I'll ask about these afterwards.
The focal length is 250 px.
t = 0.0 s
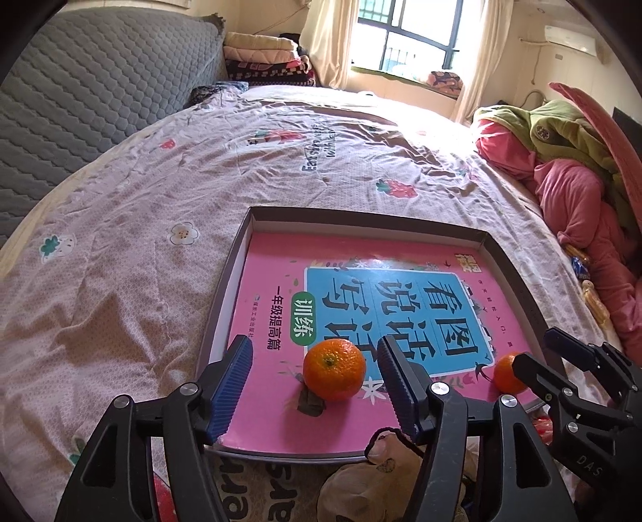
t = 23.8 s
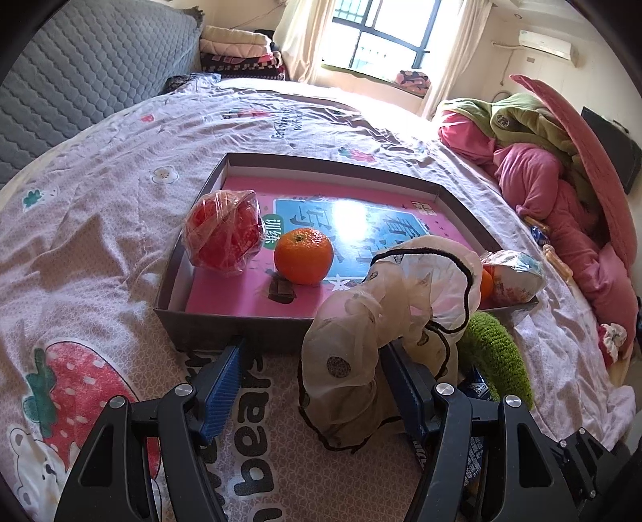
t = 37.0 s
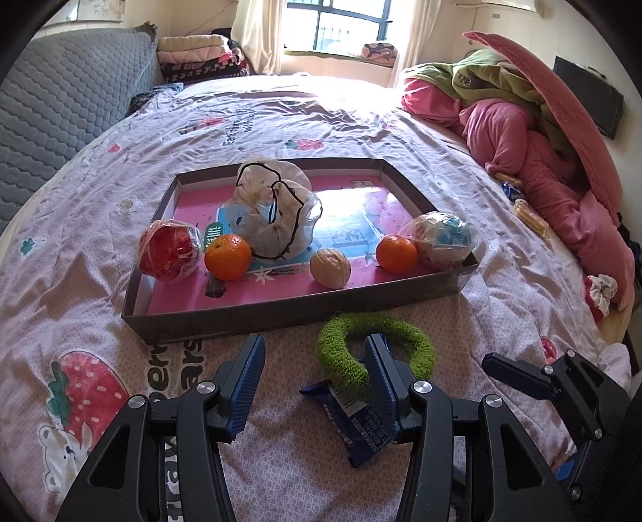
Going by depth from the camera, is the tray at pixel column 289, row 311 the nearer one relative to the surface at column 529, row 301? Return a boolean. true
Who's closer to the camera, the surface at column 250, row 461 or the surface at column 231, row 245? The nearer to the camera, of the surface at column 250, row 461 and the surface at column 231, row 245, is the surface at column 250, row 461.
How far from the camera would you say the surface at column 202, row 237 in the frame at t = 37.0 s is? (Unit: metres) The z-distance from the camera to the surface at column 202, row 237 in the frame at t = 37.0 s is 0.237 meters.
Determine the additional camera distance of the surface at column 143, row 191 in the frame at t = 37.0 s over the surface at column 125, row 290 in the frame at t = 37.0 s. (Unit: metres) The range offset of the surface at column 143, row 191 in the frame at t = 37.0 s beyond the surface at column 125, row 290 in the frame at t = 37.0 s is 0.092 meters.
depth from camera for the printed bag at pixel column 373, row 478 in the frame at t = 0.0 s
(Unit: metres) The printed bag at pixel column 373, row 478 in the frame at t = 0.0 s lies at roughly 0.071 meters from the camera.
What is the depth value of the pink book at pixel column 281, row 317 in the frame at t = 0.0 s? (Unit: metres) The depth of the pink book at pixel column 281, row 317 in the frame at t = 0.0 s is 0.193 meters.
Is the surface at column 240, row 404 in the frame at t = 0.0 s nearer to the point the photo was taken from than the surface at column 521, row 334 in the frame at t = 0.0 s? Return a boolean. true
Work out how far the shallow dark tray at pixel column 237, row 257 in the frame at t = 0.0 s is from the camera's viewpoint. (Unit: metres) Seen from the camera, the shallow dark tray at pixel column 237, row 257 in the frame at t = 0.0 s lies at a depth of 0.211 meters.
